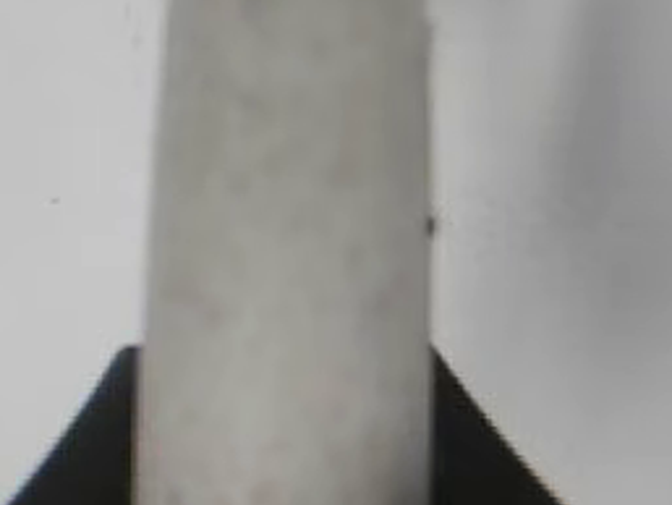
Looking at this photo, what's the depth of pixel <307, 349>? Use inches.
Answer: 3 inches.
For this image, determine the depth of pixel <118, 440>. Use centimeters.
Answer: 10 centimeters.
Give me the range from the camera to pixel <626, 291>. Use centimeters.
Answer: 29 centimeters.
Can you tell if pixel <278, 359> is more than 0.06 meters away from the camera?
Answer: Yes.
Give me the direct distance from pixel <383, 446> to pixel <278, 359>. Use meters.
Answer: 0.01 meters.
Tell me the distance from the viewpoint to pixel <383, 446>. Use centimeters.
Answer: 9 centimeters.
